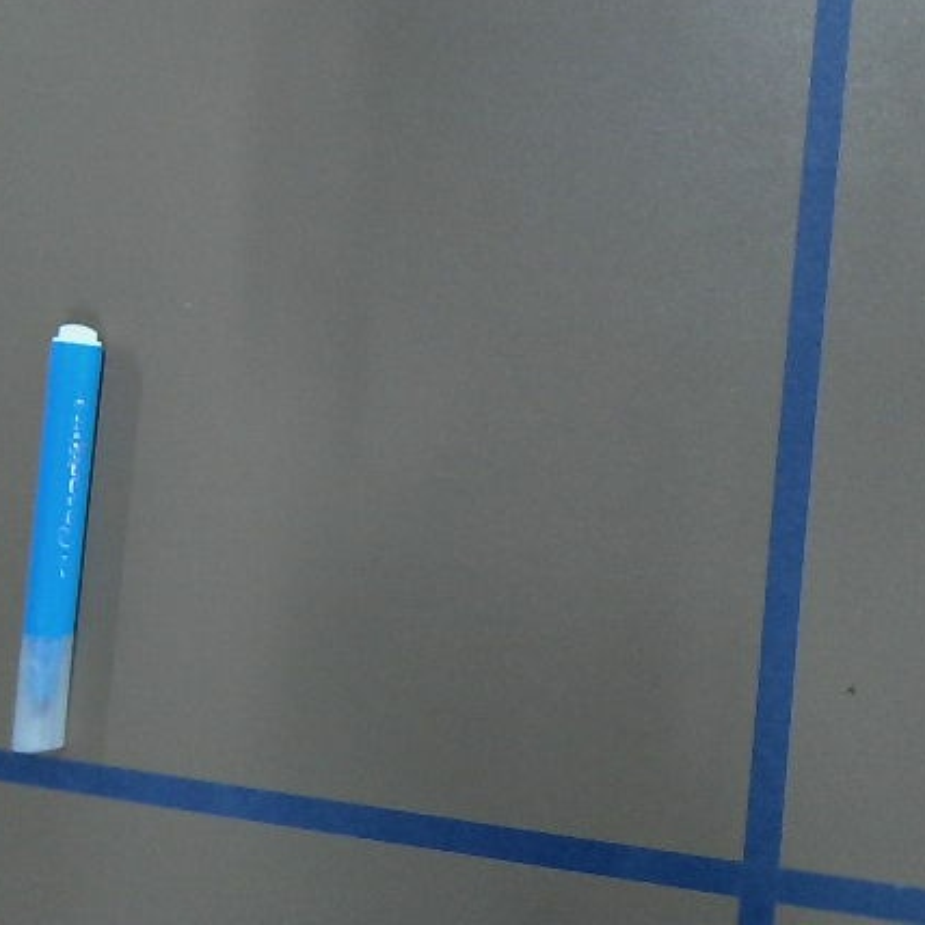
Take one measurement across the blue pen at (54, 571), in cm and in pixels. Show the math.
Physical span ~ 13.6 cm
Edges: (36, 750), (79, 325)
Apparent span = sqrt((79 - 36)**2 + (750 - 325)**2) = 427 px
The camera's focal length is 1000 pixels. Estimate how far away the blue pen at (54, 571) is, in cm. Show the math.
Depth = focal length * physical span / apparent span = 1000 * 13.6 / 427 = 31.9 cm
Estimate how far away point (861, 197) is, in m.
0.294
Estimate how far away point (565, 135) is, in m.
0.310
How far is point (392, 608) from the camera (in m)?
0.306
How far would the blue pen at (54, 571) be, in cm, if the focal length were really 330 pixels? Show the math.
Depth = focal length * physical span / apparent span = 330 * 13.6 / 427 = 10.5 cm
